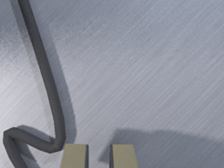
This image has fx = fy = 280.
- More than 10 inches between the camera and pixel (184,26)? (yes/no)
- No
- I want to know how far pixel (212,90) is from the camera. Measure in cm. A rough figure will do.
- The camera is 13 centimetres from pixel (212,90).
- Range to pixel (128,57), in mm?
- 129 millimetres from the camera.
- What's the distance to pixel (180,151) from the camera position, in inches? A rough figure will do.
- Close to 5 inches.
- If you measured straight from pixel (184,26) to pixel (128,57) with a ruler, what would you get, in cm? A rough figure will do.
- That's roughly 3 centimetres.
